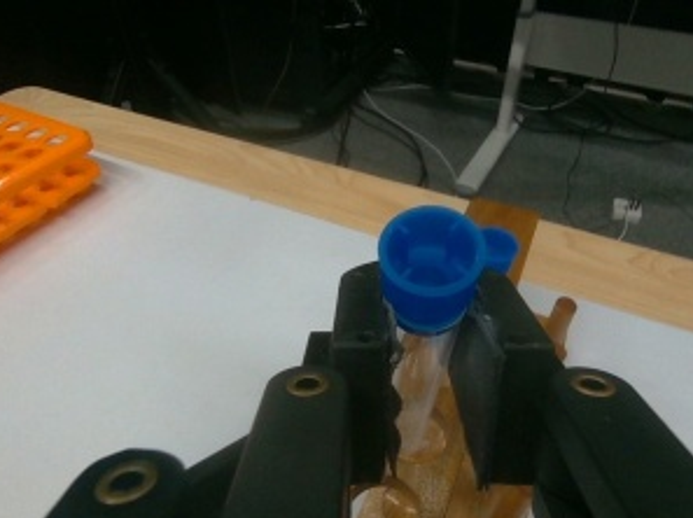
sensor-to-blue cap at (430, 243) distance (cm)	8
